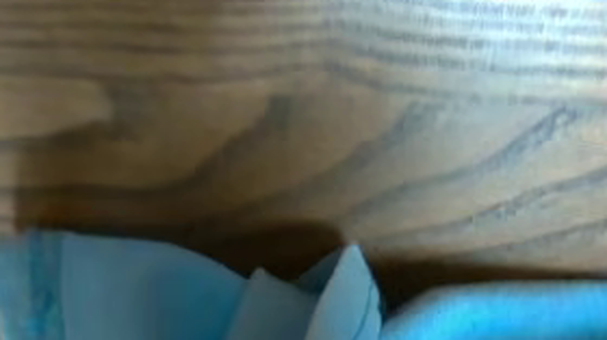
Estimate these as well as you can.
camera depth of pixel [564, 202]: 16.4cm
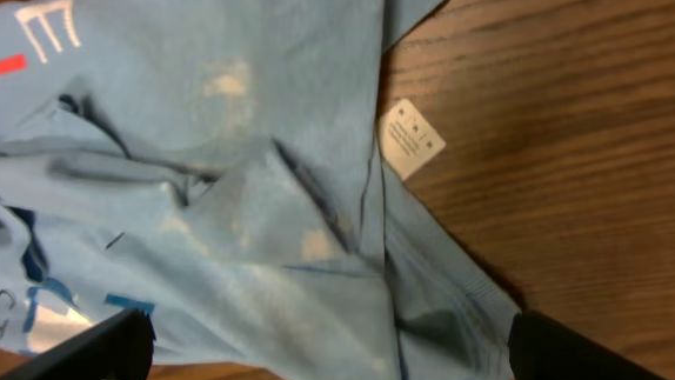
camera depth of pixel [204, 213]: 14.5cm
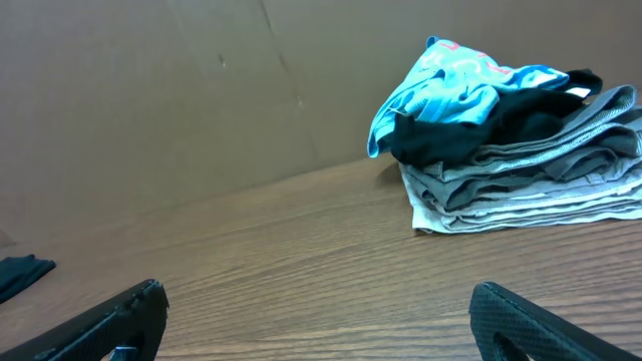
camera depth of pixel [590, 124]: 32.7cm
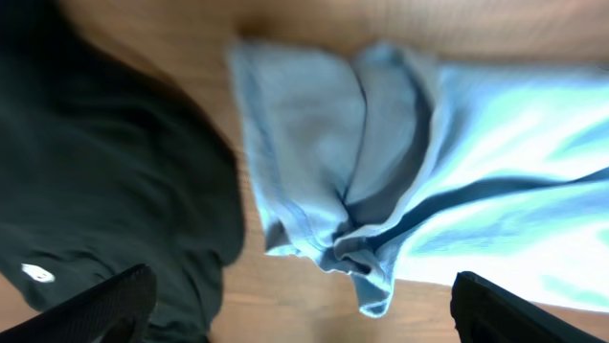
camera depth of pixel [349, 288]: 26.0cm
